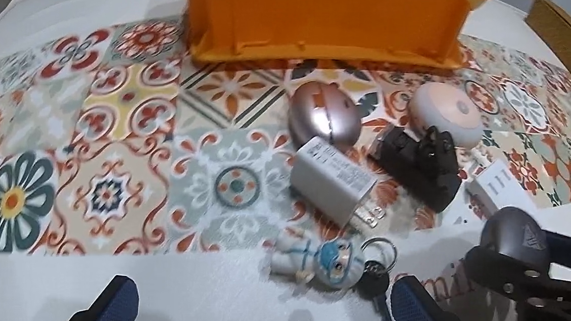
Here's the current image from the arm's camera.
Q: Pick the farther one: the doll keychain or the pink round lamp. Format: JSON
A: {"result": "pink round lamp"}
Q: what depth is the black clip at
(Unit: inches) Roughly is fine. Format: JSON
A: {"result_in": 8}
